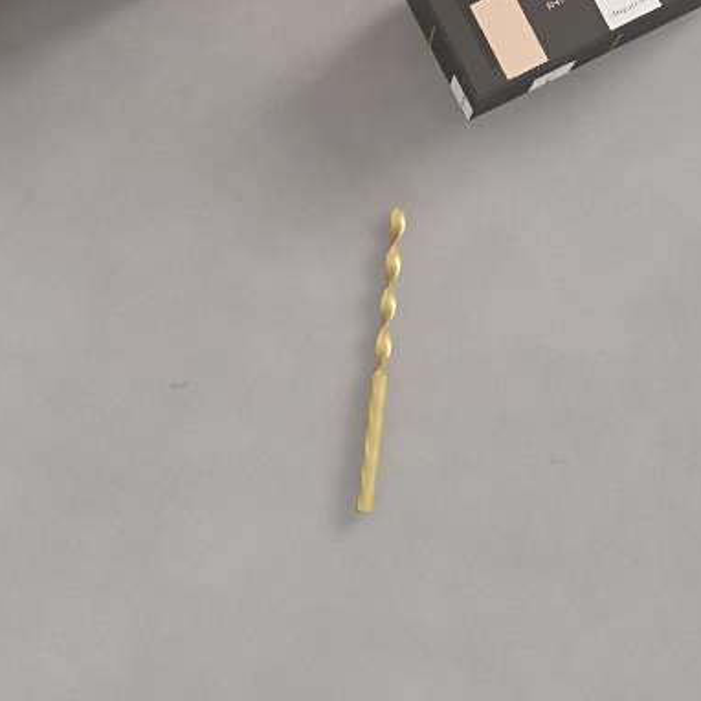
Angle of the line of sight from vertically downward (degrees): 4
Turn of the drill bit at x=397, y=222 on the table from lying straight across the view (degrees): 83
